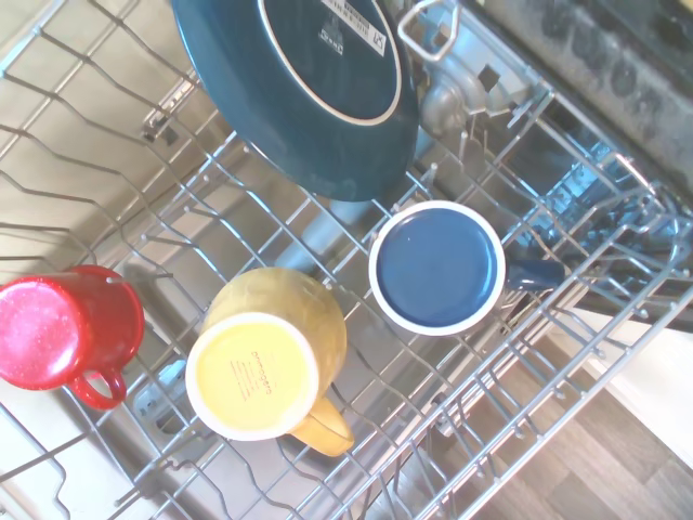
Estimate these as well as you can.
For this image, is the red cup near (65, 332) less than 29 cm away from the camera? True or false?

false

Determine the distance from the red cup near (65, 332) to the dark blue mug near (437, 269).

25.2 cm

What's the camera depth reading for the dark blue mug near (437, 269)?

40.9 cm

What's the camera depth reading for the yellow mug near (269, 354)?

39.5 cm

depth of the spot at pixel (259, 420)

39.9 cm

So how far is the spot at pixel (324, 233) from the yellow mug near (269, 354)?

14.2 cm

